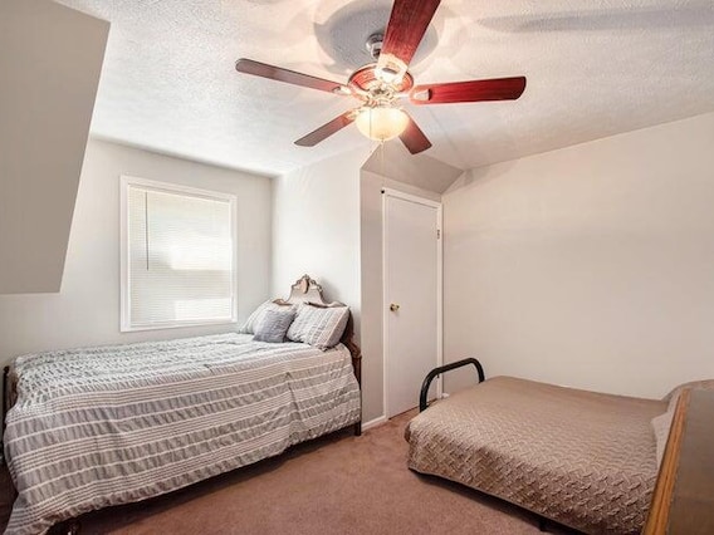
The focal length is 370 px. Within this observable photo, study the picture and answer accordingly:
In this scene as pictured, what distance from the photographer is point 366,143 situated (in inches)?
121

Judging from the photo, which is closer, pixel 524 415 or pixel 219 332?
pixel 524 415

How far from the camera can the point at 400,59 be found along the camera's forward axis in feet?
4.51

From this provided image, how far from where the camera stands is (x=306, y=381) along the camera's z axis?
2721 millimetres

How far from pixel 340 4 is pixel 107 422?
2232 mm

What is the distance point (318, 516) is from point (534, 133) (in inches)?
116

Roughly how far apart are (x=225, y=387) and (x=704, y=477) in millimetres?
2296

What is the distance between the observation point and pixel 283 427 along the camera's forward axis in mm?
2560

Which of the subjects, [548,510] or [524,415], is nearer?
[548,510]

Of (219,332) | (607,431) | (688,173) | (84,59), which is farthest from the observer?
(219,332)

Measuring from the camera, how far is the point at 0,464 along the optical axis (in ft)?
8.65

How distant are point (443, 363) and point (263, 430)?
2.05 meters

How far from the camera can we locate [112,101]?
2.36 meters

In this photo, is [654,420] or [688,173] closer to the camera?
[654,420]

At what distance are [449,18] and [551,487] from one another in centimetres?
220

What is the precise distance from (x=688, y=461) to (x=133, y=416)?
7.49ft

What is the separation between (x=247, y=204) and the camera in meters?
3.99

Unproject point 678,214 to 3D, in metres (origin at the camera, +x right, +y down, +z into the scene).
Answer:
(2.27, -0.38, 2.56)

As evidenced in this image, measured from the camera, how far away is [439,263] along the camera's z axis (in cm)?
385

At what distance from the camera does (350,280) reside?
3.18m

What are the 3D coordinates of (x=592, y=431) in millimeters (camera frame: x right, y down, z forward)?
(1298, 902, 2011)

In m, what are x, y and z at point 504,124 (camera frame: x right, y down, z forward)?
(1.06, -1.02, 2.65)

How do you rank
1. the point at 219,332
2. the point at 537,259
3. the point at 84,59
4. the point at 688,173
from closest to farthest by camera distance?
the point at 84,59
the point at 688,173
the point at 537,259
the point at 219,332
